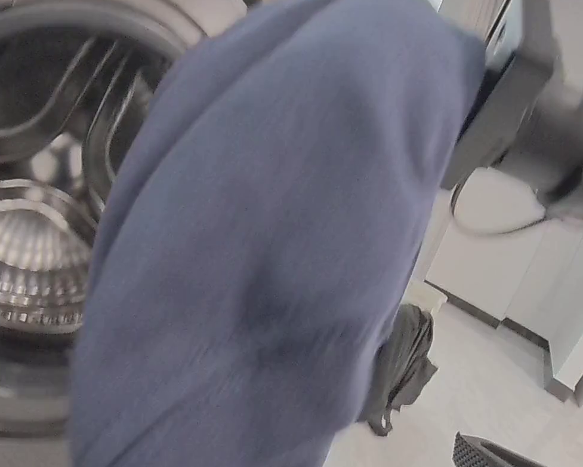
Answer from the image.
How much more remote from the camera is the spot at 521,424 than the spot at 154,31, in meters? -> around 0.67 metres
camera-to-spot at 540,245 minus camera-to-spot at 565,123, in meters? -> around 1.77 metres
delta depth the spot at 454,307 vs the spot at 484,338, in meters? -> around 0.48 metres
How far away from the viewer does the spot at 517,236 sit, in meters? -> around 1.91 metres
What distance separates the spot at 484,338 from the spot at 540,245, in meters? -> around 0.85 metres
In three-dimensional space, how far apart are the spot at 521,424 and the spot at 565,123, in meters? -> around 1.33 metres
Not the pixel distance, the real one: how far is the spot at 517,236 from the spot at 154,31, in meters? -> around 2.42 metres
